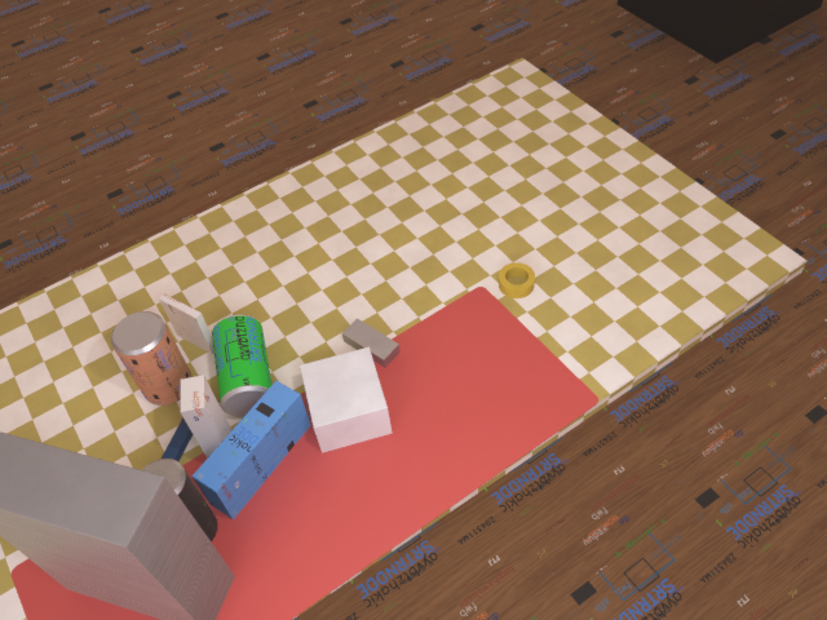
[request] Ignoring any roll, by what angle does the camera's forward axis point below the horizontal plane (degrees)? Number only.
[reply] 52
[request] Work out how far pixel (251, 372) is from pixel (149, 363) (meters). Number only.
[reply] 0.121
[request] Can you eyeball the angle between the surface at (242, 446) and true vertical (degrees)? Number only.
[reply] 90
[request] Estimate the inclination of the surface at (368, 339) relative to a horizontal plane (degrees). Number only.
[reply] 0
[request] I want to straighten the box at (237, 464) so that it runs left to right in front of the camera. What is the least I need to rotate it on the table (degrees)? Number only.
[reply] 56
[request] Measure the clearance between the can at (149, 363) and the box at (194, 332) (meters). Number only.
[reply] 0.035
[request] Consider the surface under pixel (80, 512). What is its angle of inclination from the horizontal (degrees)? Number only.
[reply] 0
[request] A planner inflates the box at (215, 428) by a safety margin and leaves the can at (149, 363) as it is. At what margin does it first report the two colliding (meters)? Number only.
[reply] 0.076
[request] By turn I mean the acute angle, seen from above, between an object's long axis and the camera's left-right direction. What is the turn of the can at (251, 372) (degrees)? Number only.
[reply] 76
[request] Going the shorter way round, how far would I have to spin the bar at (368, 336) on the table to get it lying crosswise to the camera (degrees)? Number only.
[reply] 39
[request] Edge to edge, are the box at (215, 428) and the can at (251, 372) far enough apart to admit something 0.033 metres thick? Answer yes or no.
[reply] no
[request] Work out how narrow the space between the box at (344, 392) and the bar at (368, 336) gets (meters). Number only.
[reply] 0.016
